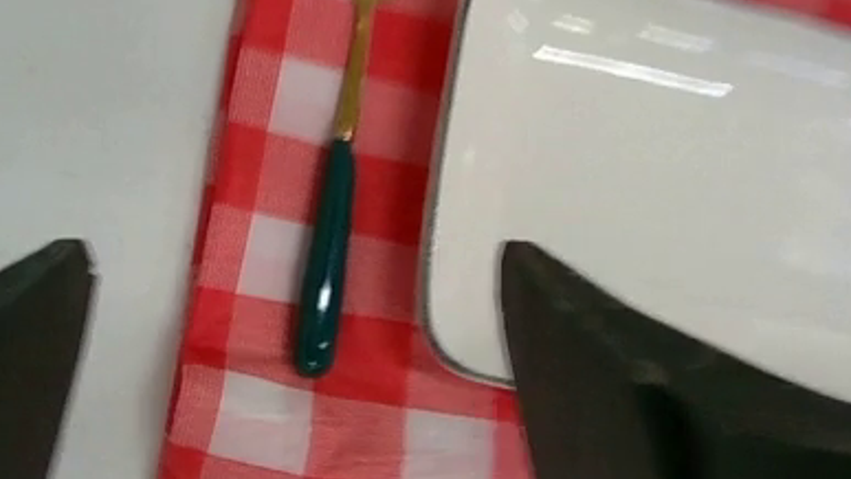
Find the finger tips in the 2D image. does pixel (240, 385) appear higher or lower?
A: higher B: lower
B: lower
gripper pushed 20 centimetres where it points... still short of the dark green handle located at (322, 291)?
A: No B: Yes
A: No
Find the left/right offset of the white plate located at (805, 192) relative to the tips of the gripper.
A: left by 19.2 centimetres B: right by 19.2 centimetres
B: right by 19.2 centimetres
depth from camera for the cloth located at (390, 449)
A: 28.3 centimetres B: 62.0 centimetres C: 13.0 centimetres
A: 28.3 centimetres
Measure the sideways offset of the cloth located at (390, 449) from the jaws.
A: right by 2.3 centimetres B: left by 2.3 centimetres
A: right by 2.3 centimetres
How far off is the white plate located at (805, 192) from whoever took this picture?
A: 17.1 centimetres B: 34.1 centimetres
B: 34.1 centimetres
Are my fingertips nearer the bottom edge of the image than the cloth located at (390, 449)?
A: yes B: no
B: no
